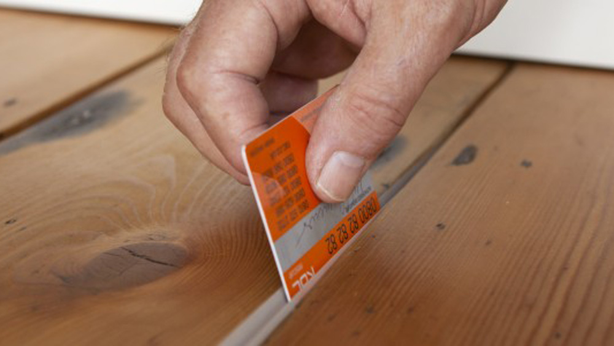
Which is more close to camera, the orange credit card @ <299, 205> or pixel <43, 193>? orange credit card @ <299, 205>
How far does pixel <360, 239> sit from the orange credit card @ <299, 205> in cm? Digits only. 3.7
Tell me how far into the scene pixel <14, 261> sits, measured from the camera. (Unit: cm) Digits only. 43.4
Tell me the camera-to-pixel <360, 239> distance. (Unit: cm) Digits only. 43.4
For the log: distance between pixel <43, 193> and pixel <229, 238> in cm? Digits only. 9.2
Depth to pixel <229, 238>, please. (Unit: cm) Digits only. 44.3
